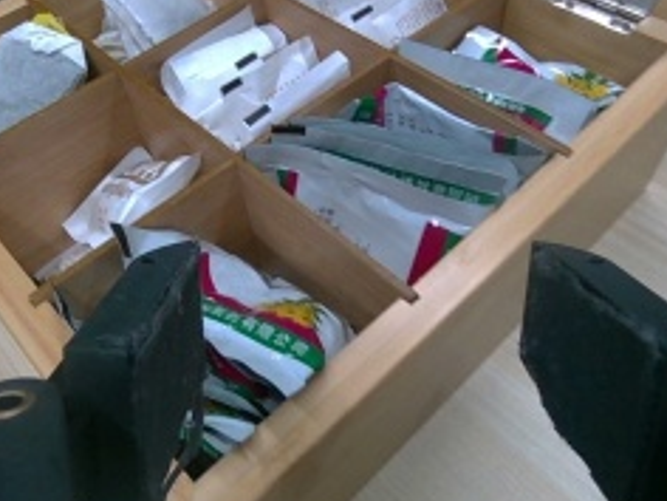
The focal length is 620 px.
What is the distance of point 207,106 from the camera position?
0.743ft

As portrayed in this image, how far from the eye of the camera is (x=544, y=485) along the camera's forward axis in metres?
0.201

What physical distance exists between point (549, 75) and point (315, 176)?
0.332 feet

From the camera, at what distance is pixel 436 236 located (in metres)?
0.177

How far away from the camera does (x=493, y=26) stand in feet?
0.818

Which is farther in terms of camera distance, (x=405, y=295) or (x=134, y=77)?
(x=134, y=77)

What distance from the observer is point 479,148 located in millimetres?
189

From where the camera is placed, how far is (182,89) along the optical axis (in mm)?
229

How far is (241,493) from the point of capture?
0.130m

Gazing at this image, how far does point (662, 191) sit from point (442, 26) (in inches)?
4.91

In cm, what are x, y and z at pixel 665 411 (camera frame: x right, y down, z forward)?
(3.8, 1.8, 7.1)

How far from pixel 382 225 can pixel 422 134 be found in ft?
0.099

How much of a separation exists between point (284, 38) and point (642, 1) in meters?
0.135

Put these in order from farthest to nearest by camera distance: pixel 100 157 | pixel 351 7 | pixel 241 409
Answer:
pixel 351 7 → pixel 100 157 → pixel 241 409

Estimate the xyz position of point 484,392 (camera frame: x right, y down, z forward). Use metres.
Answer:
(0.053, 0.050, 0.219)

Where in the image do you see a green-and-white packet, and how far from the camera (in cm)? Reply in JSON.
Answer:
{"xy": [261, 321], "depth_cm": 15.2}

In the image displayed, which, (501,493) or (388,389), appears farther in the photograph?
(501,493)

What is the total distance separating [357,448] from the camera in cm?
16.6
